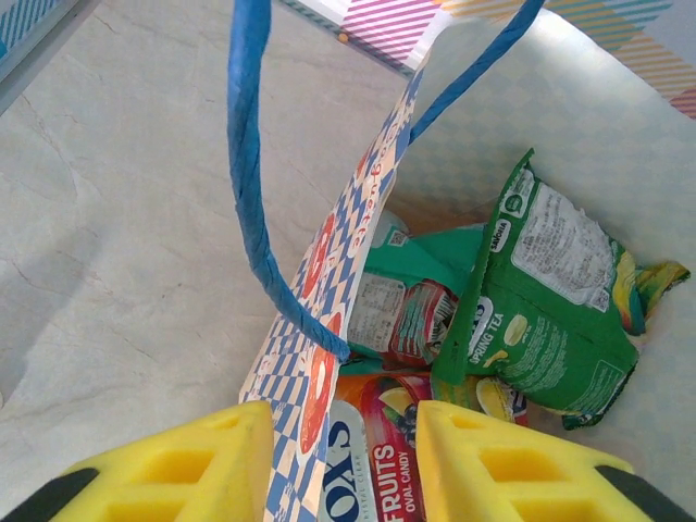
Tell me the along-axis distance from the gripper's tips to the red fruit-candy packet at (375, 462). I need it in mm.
96 millimeters

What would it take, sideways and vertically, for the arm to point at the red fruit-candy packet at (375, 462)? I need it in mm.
18 millimeters to the right / 132 millimeters down

